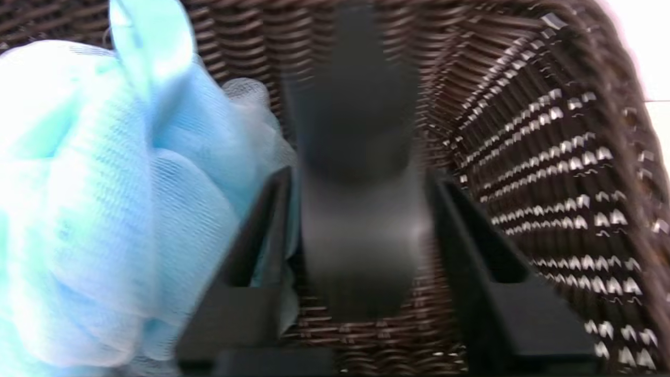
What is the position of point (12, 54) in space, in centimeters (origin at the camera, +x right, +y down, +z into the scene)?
(-10.0, -4.1, 10.4)

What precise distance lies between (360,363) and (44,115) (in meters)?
0.170

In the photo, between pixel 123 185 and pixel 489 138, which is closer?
pixel 123 185

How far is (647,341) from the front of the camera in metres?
0.110

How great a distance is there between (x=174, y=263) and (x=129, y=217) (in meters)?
0.019

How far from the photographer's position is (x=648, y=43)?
203 mm

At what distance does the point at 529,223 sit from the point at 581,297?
1.46 inches

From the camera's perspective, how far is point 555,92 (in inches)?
5.68

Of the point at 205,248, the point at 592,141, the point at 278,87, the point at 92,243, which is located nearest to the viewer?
the point at 92,243

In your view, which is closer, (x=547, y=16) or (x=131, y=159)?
(x=131, y=159)

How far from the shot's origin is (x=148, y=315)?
0.101 metres

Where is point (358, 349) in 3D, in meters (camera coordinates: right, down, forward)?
(0.013, 0.087, 0.187)

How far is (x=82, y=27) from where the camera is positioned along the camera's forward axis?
146 millimetres

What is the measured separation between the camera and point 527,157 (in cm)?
16.1

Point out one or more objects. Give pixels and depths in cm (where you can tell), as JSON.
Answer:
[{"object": "light blue pouf", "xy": [96, 200], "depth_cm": 8.8}, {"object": "small dark bottle", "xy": [358, 158]}]

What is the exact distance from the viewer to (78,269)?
3.37 inches

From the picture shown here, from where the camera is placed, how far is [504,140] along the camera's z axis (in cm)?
17.6

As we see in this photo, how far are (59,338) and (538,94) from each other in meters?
0.191
